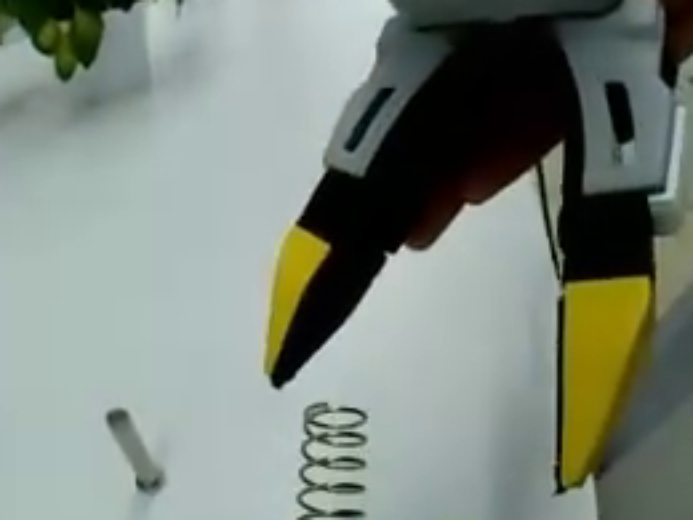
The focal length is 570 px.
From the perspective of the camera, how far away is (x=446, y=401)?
1.005 feet

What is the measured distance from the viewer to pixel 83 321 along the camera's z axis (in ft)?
1.189

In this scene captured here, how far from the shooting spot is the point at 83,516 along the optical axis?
24.7 cm

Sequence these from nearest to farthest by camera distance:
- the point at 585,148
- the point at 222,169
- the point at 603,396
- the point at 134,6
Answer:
the point at 603,396, the point at 585,148, the point at 222,169, the point at 134,6

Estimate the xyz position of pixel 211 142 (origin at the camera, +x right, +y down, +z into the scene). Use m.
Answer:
(-0.140, -0.124, 0.571)

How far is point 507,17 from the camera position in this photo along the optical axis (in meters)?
0.155

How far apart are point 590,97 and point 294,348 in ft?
0.371

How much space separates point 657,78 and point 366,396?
235 mm

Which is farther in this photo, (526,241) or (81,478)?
(526,241)

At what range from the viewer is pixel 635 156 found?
12.2 centimetres

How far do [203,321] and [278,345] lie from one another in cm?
20.5

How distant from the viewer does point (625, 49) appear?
0.131 m

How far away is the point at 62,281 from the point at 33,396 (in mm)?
115

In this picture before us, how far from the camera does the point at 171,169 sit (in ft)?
1.726

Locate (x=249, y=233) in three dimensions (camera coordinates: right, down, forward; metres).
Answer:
(-0.076, -0.021, 0.438)

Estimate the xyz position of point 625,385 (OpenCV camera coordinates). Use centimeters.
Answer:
(6.1, 2.7, 11.1)

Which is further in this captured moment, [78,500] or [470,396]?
[470,396]

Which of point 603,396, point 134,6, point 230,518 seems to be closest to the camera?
point 603,396

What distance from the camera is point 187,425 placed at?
0.296 metres

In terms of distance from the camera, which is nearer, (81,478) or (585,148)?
(585,148)

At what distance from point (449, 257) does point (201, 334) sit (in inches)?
7.29

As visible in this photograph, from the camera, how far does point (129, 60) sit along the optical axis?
2.259 ft

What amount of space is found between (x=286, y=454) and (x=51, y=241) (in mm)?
298
